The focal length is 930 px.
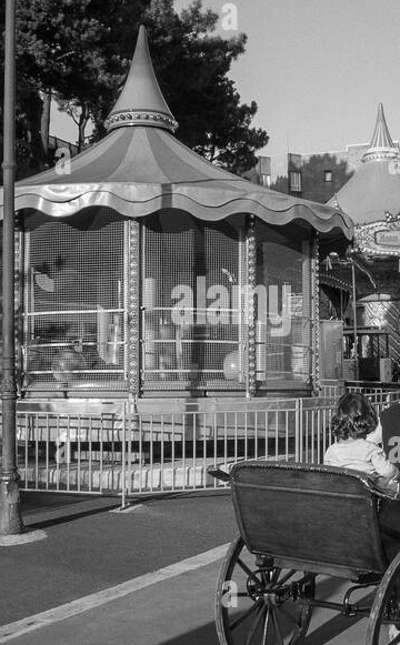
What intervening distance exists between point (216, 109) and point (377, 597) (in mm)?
34699

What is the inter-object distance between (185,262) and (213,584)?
9.43m

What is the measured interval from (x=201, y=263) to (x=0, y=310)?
3.55 metres

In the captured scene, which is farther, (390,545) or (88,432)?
(88,432)

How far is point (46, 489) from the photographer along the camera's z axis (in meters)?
12.1

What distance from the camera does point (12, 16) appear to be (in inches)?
382

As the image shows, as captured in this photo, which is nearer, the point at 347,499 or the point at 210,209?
the point at 347,499

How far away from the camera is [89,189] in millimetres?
14690

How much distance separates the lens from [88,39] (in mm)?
31184

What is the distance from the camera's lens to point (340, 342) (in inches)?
892

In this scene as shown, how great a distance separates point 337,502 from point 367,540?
0.25 metres

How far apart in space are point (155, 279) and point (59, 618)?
10.4 metres

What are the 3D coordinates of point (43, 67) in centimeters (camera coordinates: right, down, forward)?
(-502, -822, 3066)

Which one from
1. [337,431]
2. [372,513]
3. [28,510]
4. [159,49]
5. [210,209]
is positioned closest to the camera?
[372,513]

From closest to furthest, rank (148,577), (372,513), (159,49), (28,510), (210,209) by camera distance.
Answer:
1. (372,513)
2. (148,577)
3. (28,510)
4. (210,209)
5. (159,49)

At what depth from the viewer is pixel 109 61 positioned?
32386mm

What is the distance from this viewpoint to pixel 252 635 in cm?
556

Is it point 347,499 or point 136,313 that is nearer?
point 347,499

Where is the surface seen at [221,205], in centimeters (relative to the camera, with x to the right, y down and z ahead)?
(34, -180, 1459)

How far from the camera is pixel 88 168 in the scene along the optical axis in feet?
54.1

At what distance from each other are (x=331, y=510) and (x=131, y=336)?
398 inches

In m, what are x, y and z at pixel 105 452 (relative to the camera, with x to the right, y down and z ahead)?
(-1.39, 1.91, 13.69)

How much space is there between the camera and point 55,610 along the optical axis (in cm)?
665
